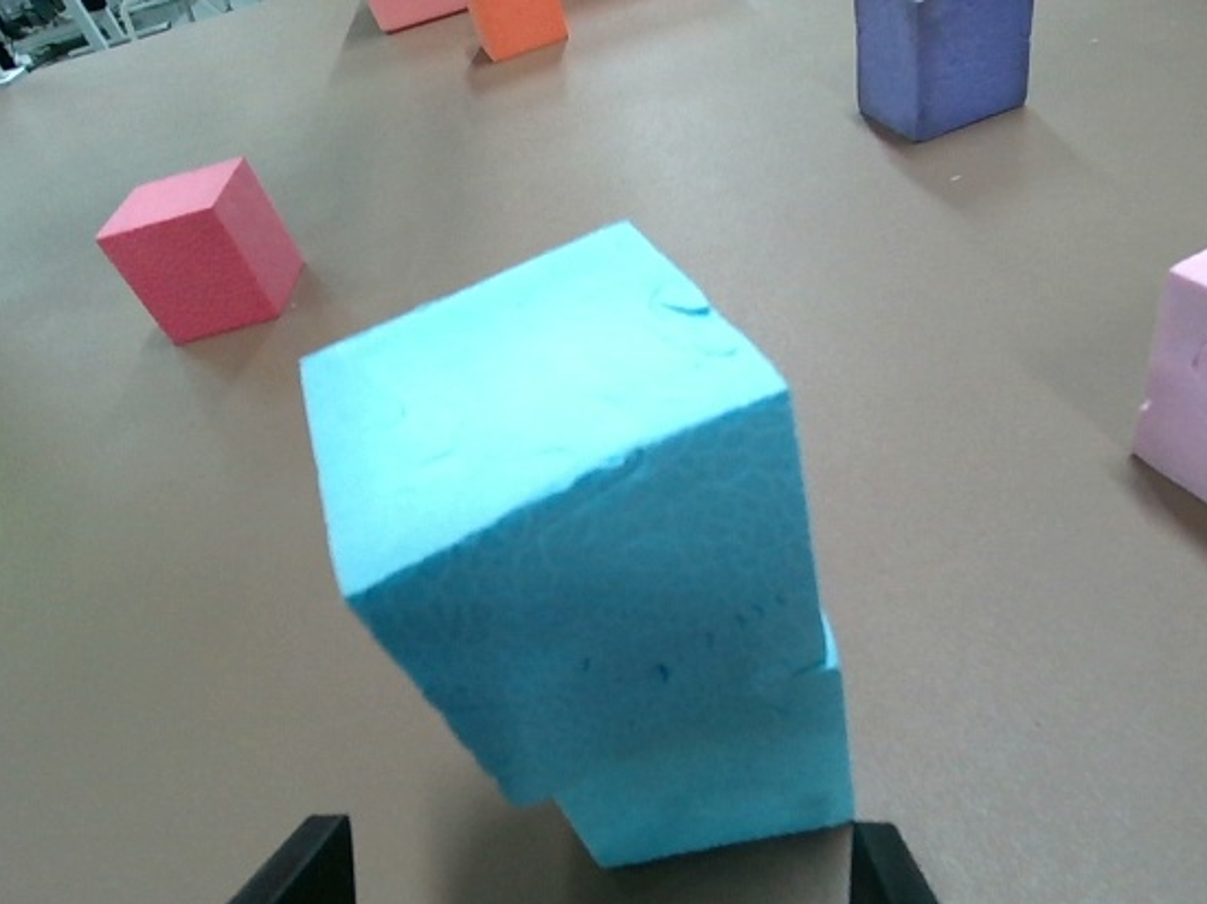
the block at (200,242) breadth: 8 centimetres
